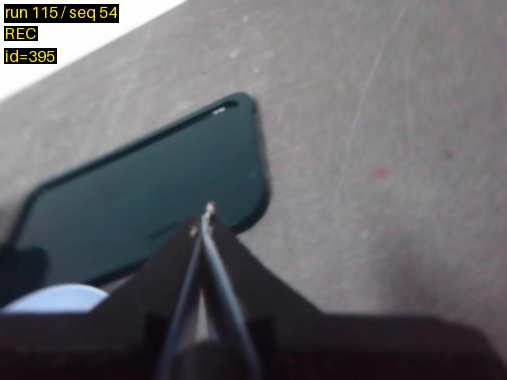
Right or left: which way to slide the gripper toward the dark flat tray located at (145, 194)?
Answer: Left.
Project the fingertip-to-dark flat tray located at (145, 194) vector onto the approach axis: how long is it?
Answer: 222 mm.
